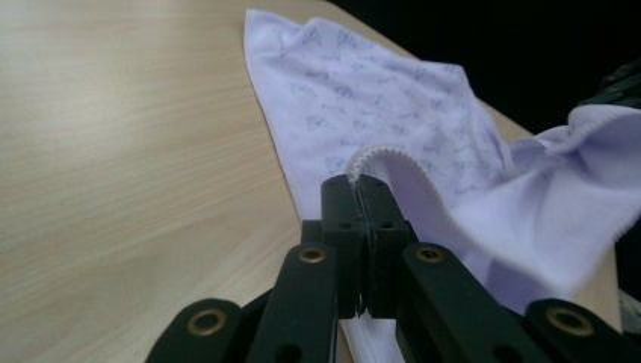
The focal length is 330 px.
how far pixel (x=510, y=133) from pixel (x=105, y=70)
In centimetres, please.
50.8 cm

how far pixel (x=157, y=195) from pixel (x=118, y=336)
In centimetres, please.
8.1 cm

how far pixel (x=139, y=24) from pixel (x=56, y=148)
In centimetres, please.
19.4 cm

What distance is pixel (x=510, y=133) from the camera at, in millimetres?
487 mm

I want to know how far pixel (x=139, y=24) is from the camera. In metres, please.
0.326 m

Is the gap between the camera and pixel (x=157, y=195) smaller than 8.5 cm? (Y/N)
N

